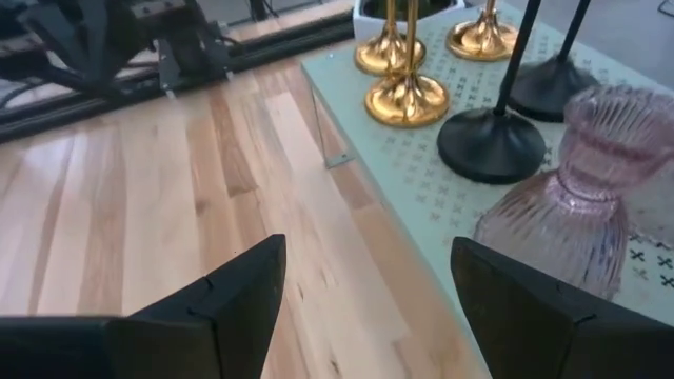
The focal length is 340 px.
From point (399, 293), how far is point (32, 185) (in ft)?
1.744

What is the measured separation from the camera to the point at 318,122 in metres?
0.485

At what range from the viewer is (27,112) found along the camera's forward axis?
0.585 metres

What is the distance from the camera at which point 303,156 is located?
1.519ft

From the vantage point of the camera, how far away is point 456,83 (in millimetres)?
283

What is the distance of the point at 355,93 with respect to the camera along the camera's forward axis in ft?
0.945

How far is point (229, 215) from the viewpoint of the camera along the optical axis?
0.415 meters

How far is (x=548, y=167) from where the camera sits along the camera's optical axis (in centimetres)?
21.6

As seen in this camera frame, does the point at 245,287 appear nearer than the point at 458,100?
Yes

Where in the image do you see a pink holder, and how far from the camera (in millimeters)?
[574, 211], 138 millimeters

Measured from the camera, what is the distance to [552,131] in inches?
9.30

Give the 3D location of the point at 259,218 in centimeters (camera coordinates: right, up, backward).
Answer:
(-9.2, -3.0, -40.7)

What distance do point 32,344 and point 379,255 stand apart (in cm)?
33.6

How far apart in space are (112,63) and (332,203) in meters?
0.253

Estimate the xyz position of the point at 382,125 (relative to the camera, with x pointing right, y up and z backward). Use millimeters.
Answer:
(34, 50, -258)

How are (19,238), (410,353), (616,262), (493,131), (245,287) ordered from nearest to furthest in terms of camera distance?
(245,287) < (616,262) < (493,131) < (410,353) < (19,238)

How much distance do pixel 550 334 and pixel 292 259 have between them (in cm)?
32.0

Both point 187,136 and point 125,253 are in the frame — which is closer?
point 125,253
